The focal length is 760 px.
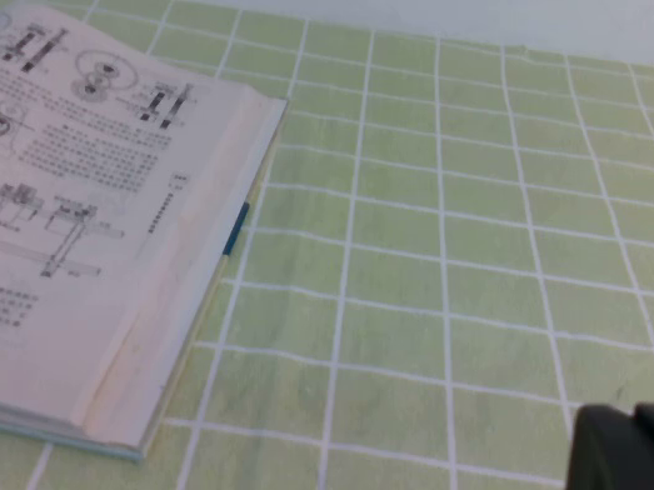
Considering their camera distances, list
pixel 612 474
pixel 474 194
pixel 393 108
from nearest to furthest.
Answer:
pixel 612 474 → pixel 474 194 → pixel 393 108

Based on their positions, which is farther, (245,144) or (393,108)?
(393,108)

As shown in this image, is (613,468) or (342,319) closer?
(613,468)

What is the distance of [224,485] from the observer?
0.258m

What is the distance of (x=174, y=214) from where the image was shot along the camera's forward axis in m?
0.358

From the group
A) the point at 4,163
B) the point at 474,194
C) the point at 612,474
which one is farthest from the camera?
the point at 474,194

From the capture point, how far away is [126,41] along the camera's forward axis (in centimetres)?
49.3

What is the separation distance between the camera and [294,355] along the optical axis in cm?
30.8

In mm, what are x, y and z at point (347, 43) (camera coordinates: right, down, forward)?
(14, -143, 539)

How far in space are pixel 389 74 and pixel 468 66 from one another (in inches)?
2.44

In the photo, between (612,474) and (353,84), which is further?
(353,84)

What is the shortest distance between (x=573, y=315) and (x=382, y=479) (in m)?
0.134

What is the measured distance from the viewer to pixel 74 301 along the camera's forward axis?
302 mm

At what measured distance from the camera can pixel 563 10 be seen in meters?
0.547

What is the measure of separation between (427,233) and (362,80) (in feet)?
0.520

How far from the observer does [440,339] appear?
326 mm

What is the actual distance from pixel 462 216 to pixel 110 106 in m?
0.196

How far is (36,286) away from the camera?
0.303 meters

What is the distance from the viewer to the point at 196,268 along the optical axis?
1.102 ft

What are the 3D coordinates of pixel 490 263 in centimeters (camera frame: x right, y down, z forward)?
(8.0, 0.9, 37.2)

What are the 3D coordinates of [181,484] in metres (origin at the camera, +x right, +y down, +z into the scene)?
(-0.049, 0.081, 0.256)

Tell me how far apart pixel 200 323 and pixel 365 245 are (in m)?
0.095

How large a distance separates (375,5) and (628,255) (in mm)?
268
